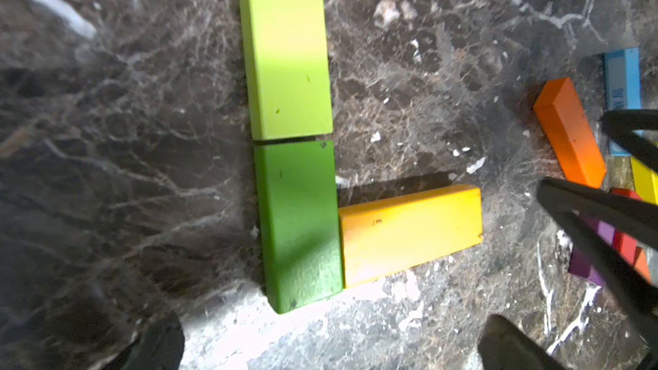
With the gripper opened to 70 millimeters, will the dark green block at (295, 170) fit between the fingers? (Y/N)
Y
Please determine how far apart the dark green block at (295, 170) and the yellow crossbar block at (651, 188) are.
375 millimeters
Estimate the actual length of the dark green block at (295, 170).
close to 59 millimeters
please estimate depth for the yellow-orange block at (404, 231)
143 millimeters or so.
